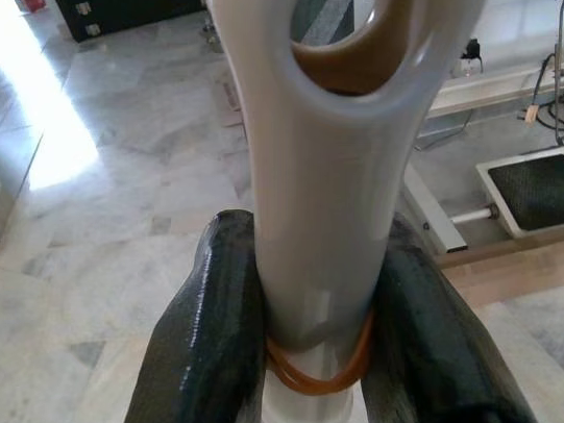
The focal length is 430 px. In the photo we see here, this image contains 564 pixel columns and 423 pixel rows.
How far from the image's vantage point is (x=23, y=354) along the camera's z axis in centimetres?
99.0

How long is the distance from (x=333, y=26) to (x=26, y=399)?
0.970 meters

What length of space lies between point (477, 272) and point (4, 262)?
125.9cm

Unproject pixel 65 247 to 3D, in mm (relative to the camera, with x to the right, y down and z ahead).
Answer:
(-634, 105, 1231)

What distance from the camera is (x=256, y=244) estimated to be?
2.63 inches

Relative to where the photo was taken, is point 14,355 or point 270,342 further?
point 14,355

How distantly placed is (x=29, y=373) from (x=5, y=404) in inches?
2.78

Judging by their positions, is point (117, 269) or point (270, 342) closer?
point (270, 342)

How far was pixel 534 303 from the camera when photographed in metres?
0.911

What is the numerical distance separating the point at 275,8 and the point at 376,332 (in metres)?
0.054

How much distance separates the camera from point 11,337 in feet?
3.379

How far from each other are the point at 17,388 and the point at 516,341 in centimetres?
106.4

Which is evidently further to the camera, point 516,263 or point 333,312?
point 516,263

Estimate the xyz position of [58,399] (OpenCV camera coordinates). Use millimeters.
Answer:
(-474, 400, 900)

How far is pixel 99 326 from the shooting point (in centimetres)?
101.8

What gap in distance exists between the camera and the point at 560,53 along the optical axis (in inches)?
40.49

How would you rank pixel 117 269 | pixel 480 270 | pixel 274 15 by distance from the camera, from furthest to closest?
pixel 117 269 → pixel 480 270 → pixel 274 15

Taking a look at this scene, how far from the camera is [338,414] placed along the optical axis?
9.7cm

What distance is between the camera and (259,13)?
64mm

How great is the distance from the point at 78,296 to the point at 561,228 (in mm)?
1168

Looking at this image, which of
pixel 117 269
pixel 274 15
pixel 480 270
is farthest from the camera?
pixel 117 269

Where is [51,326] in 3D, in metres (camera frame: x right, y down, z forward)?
(-0.565, 0.282, 1.035)

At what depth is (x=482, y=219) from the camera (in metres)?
1.037
